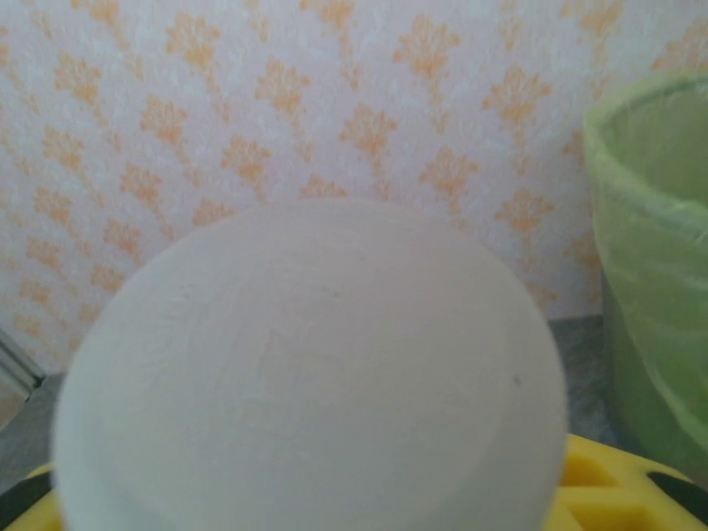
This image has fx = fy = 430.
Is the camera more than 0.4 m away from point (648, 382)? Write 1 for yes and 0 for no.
0
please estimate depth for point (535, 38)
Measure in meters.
0.370 m
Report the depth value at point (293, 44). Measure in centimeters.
40.2 cm
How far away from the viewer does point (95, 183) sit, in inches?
20.7 in
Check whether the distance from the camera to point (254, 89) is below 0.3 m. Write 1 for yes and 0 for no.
0
